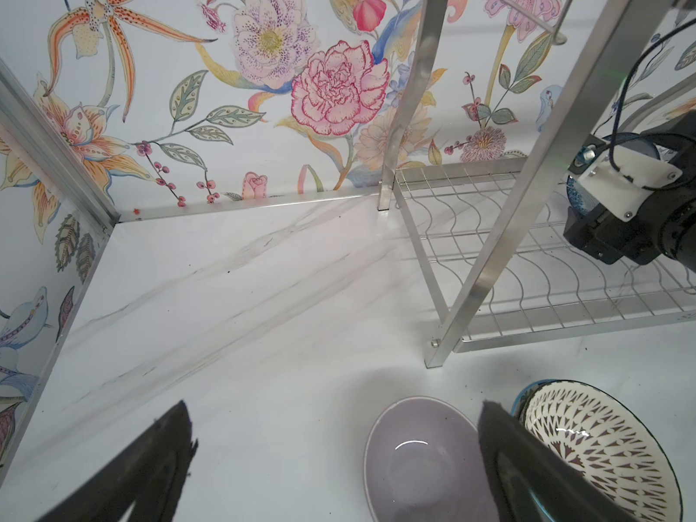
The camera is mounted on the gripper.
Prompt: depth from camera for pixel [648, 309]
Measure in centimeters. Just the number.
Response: 42.0

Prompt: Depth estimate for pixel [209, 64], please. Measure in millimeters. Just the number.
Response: 398

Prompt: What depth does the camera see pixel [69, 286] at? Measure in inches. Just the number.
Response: 18.0

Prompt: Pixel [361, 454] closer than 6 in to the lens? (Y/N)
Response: N

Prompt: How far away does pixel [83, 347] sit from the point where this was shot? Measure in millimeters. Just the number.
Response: 370

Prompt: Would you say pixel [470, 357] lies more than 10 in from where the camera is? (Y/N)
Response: Y

